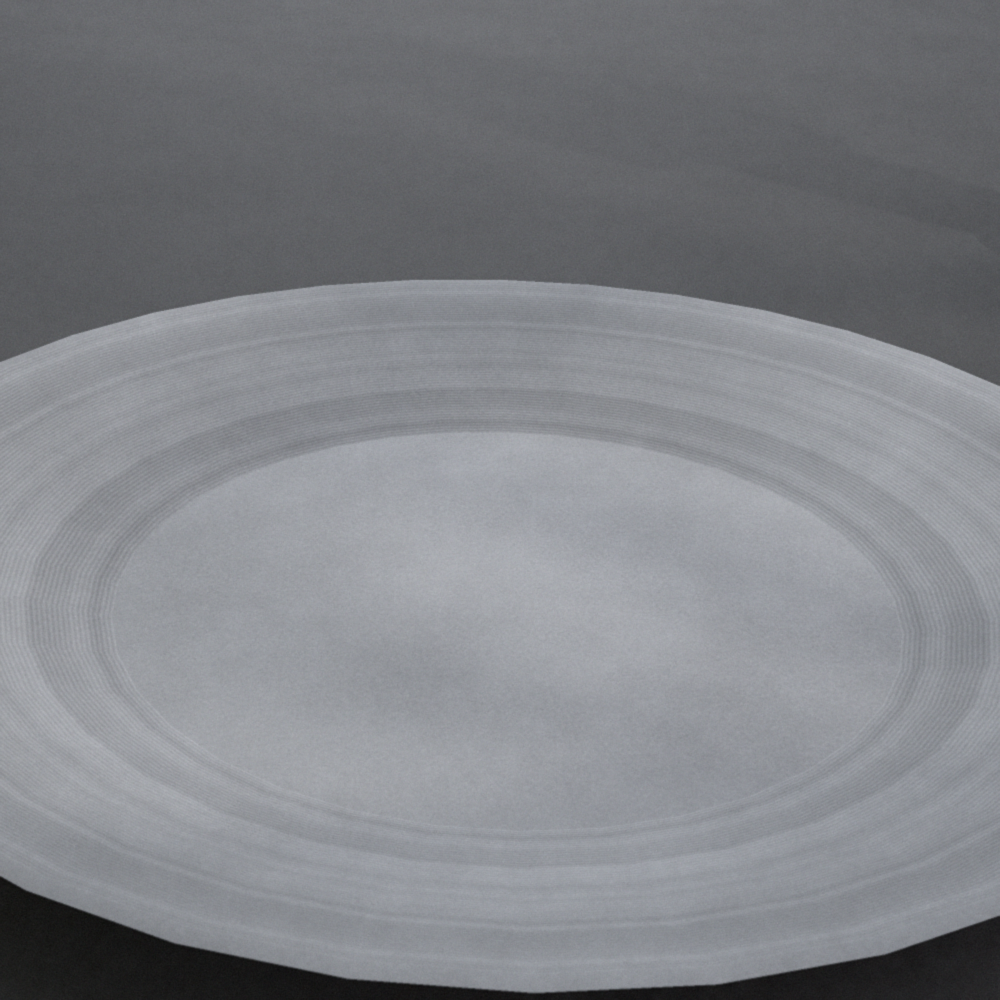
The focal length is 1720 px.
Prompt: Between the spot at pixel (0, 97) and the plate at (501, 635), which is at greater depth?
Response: The spot at pixel (0, 97)

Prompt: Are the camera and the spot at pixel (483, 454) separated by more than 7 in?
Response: Yes

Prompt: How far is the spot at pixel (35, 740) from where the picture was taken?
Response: 10.1 in

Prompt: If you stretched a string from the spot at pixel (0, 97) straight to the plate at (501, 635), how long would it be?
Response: 17.2 in

